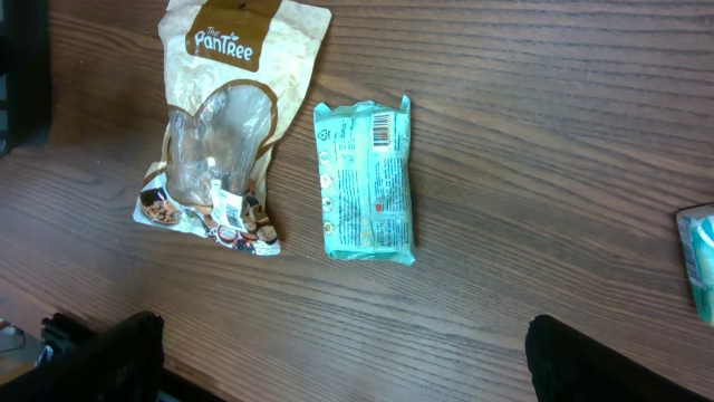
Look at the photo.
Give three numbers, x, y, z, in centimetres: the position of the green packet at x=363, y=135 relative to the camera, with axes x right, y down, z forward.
0.7, -4.8, 27.2

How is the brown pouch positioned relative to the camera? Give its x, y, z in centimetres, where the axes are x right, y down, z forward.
-8.9, -12.4, 28.7

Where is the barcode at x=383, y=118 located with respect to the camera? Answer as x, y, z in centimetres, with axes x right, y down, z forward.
2.2, -6.0, 26.9

